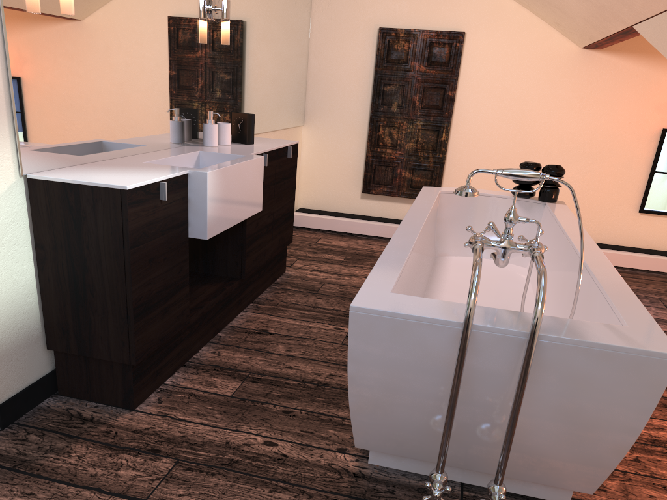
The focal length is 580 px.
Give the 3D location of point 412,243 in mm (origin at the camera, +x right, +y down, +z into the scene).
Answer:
(296, -112, 2157)

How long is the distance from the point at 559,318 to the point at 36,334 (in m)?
1.76

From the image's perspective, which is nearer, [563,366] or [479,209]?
[563,366]

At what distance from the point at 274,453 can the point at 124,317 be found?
0.70 meters

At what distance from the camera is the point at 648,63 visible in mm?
4146

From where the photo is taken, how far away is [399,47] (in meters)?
4.45

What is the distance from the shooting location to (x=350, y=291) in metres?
3.52

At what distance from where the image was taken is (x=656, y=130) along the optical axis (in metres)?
4.26

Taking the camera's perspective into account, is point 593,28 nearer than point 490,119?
Yes

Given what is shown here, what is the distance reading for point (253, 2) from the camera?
136 inches

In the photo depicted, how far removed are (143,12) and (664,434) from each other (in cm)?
270

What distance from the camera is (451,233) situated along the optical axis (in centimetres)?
338

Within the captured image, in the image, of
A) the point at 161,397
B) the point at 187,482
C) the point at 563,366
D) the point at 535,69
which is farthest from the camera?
the point at 535,69

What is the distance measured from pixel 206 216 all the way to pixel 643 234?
370 centimetres

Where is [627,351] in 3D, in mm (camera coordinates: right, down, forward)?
(704, 187, 1381)

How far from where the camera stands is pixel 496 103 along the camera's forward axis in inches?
176

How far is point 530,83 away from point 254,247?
266 centimetres

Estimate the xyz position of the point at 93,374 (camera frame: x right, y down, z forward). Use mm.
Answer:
(-888, 374, 2135)

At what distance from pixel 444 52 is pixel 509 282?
7.31 ft

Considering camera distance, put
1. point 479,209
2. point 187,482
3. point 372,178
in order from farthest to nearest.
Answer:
point 372,178 > point 479,209 > point 187,482

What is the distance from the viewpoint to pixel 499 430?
1642 millimetres

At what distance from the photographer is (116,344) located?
2039 millimetres

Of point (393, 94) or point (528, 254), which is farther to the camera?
point (393, 94)
